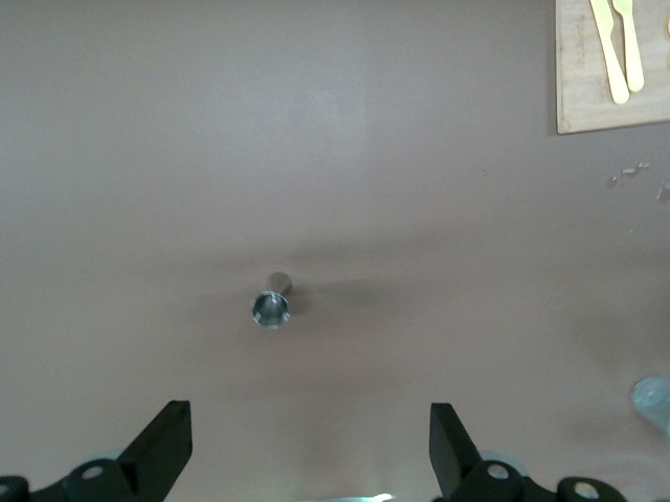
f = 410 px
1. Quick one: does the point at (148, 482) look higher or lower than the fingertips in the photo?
lower
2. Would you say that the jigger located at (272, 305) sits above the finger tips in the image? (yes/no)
yes
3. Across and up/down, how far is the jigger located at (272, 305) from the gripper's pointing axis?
76 millimetres to the left and 35 millimetres down
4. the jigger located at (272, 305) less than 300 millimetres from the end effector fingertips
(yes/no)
no
